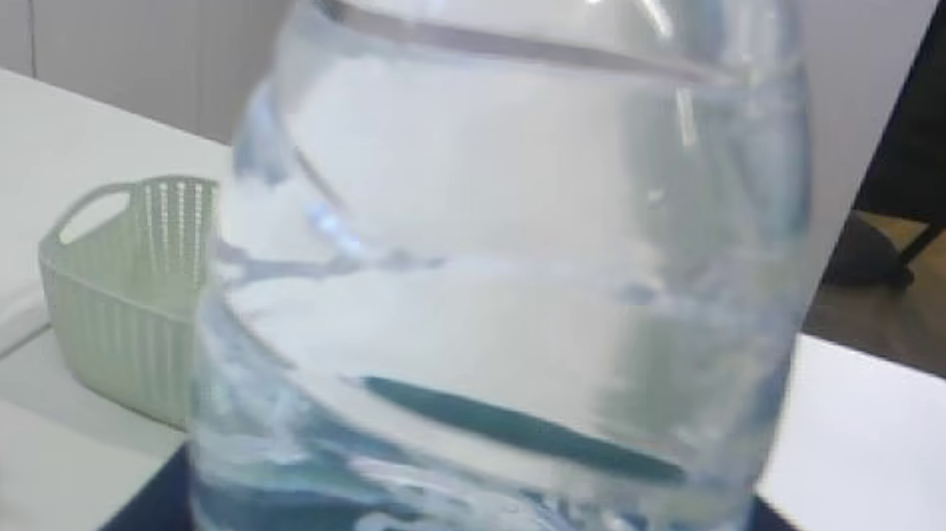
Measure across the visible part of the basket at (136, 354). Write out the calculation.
Physical size ~ 14.7 cm
Opposite edges: (109, 399), (130, 184)
Size in the image = sqrt((130 - 109)**2 + (399 - 184)**2) = 216 px
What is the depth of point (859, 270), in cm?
241.9
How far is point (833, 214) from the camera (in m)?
1.569
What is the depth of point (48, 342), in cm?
64.6
